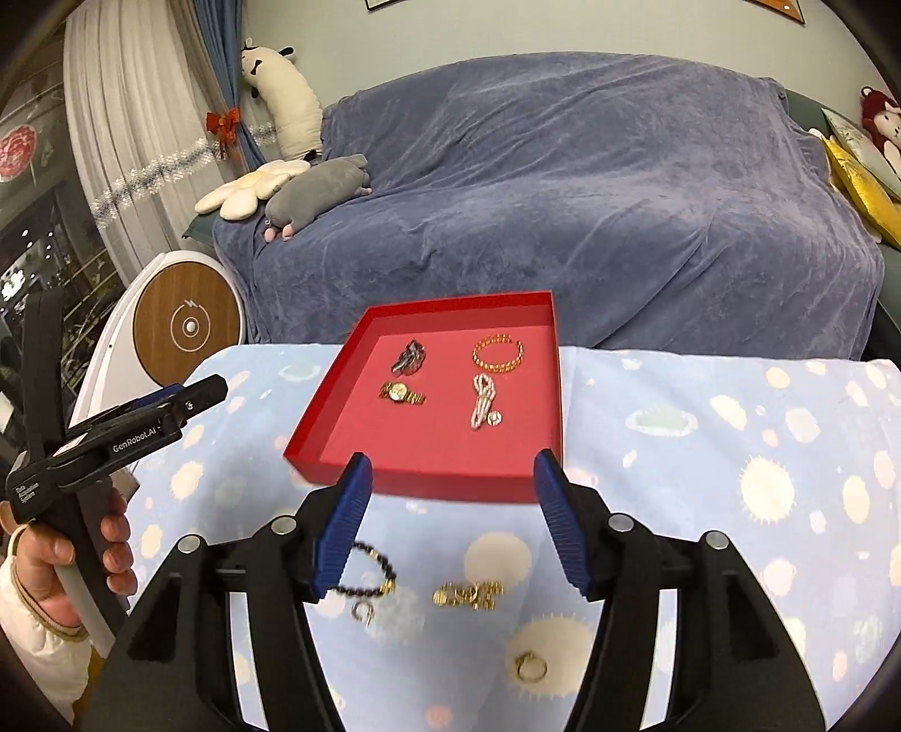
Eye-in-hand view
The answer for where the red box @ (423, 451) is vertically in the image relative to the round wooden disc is down.
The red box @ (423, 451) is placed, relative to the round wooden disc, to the right in this shot.
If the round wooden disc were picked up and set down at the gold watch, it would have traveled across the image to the right.
